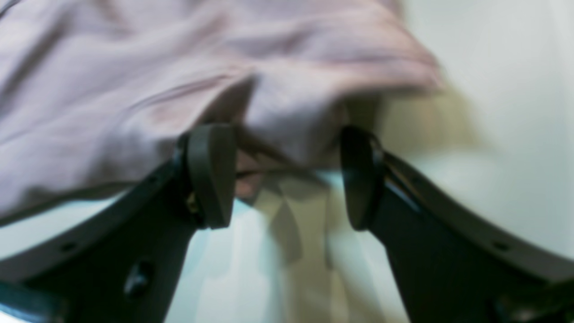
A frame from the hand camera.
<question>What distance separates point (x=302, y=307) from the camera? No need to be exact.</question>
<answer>Roughly 5 inches</answer>
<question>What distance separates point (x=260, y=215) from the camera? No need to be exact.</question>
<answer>Roughly 5 inches</answer>
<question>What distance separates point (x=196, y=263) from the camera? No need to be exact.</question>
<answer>Roughly 5 inches</answer>
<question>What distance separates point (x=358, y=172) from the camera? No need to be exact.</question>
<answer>Roughly 4 inches</answer>
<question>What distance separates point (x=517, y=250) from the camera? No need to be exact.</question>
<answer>Roughly 2 inches</answer>
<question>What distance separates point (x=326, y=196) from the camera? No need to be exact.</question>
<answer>Roughly 5 inches</answer>
